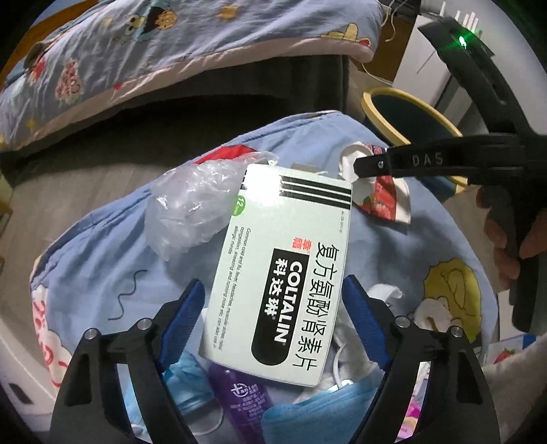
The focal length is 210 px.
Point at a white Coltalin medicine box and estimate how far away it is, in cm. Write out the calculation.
Pixel: (284, 273)
Edges: (219, 259), (341, 288)
Span in pixels = √((341 − 219)² + (288 − 259)²) = 125 px
True span ≈ 6.8 cm
Distance = focal length × true span ÷ span in pixels = 210 × 6.8 ÷ 125 = 11.4 cm
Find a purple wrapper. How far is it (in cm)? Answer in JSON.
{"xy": [239, 400], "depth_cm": 9.5}
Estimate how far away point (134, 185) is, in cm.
47.1
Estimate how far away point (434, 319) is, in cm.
13.0
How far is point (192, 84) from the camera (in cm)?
40.0
